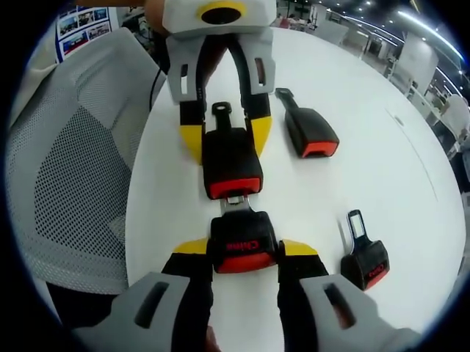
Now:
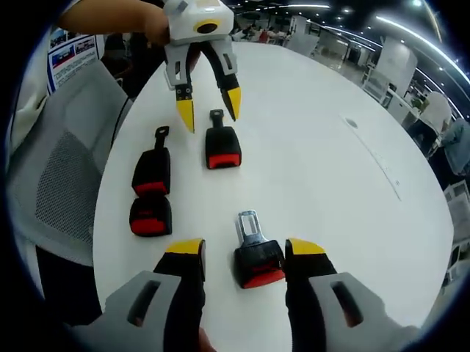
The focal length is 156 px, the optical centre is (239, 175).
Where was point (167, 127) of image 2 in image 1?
[229, 103]
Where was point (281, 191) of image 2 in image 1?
[369, 188]
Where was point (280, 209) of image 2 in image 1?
[371, 207]
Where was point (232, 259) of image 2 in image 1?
[339, 267]
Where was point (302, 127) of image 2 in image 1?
[365, 120]
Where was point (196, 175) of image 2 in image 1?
[287, 166]
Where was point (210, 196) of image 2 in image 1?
[310, 194]
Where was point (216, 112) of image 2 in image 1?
[285, 91]
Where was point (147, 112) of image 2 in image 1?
hidden
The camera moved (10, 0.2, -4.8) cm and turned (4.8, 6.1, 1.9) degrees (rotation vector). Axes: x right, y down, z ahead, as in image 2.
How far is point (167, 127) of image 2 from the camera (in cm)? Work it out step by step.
Match in image 1: (229, 103)
Lens distortion: too large to triangulate
Depth ≈ 28.0 cm
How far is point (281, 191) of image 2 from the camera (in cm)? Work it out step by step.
Match in image 1: (369, 188)
Lens distortion: too large to triangulate
Depth ≈ 22.2 cm
